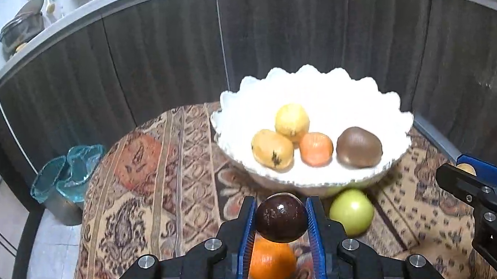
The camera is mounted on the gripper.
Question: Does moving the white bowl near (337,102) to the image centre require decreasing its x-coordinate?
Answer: Yes.

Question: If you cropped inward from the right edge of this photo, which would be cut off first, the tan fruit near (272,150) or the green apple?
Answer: The green apple.

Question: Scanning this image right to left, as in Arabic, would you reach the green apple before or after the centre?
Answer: Before.

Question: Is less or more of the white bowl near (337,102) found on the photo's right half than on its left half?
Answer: More.

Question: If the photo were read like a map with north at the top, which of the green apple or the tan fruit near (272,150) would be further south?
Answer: The green apple.

